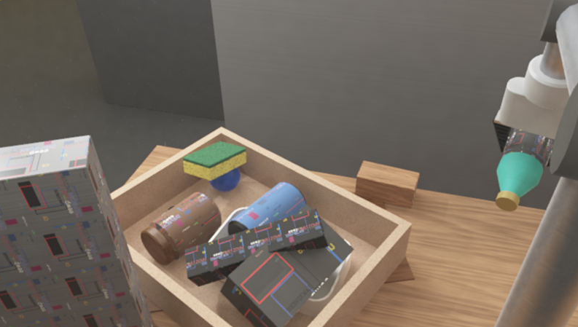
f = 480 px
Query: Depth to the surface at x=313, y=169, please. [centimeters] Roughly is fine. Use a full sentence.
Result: As far as I can tell, the surface at x=313, y=169 is 138 centimeters from the camera.
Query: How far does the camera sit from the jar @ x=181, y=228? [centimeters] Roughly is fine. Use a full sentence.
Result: From the lens, the jar @ x=181, y=228 is about 71 centimeters away.
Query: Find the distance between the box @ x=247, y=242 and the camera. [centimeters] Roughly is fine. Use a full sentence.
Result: The distance from the camera to the box @ x=247, y=242 is 64 centimeters.
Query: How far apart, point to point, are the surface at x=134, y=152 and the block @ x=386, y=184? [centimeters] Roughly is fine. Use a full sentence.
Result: Between the surface at x=134, y=152 and the block @ x=386, y=184, the distance is 149 centimeters.
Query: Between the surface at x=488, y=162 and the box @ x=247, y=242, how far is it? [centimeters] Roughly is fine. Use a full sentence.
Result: A straight line from the box @ x=247, y=242 to the surface at x=488, y=162 would be 81 centimeters long.
